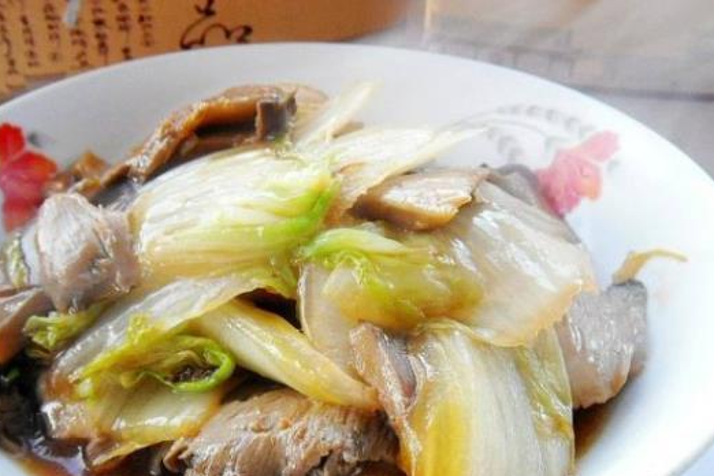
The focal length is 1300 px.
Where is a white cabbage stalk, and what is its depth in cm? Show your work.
Location: (157, 313)
Edge pixels: (54, 363), (264, 270)
Span in the image = sqrt((264 - 54)**2 + (363 - 270)**2) = 230 px
Physical span ~ 5.5 cm
Depth = focal length * physical span / span in the image = 1300 * 5.5 / 230 = 31.1 cm
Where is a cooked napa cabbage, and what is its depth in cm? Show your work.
Location: (458, 271)
Edge pixels: (305, 260), (590, 268)
Span in the image = sqrt((590 - 305)**2 + (268 - 260)**2) = 285 px
Physical span ~ 6.4 cm
Depth = focal length * physical span / span in the image = 1300 * 6.4 / 285 = 29.2 cm
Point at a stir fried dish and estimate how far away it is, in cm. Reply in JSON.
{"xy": [294, 331], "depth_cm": 29.9}
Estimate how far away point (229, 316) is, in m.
0.30
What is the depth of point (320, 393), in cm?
29.0
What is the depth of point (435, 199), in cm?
30.1
